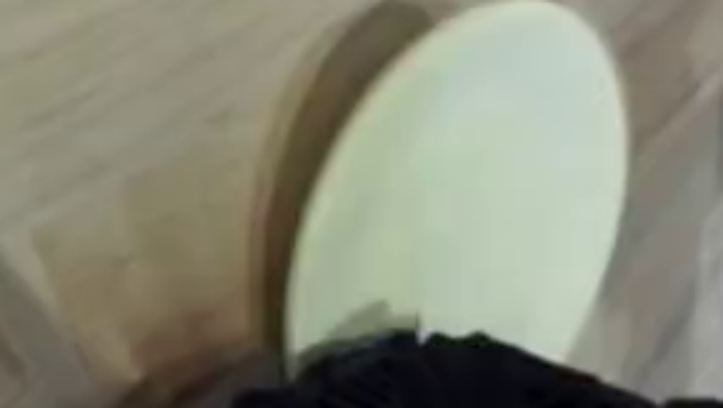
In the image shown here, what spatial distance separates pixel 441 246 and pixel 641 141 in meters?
0.18

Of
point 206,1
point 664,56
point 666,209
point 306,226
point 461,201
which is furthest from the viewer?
point 666,209

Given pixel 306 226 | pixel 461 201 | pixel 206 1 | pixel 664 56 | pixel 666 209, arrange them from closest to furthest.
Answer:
pixel 206 1 < pixel 306 226 < pixel 461 201 < pixel 664 56 < pixel 666 209

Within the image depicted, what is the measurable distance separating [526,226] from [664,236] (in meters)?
0.21

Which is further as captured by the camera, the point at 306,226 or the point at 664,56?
the point at 664,56

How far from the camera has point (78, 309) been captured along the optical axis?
139 mm

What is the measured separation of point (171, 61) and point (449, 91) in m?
0.06

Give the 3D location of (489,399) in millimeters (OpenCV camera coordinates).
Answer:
(23, 36, 170)

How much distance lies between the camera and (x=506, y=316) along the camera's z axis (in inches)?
8.64

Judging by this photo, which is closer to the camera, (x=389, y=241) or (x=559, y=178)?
(x=389, y=241)

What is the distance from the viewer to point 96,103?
138 millimetres

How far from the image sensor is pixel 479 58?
19.2cm

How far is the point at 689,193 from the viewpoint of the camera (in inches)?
16.94

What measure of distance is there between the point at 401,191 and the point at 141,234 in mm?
61

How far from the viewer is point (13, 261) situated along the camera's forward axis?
0.13 meters

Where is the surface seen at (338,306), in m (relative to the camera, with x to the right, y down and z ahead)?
(-0.005, 0.021, 0.189)

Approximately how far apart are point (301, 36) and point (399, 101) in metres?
0.02

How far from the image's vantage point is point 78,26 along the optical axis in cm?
13.4

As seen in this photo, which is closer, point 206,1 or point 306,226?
point 206,1

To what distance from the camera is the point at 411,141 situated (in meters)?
0.19

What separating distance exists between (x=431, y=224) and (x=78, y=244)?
83 millimetres

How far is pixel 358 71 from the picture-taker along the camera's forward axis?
199 mm

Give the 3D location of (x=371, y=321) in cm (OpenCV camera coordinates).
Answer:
(0.2, 2.5, 19.1)
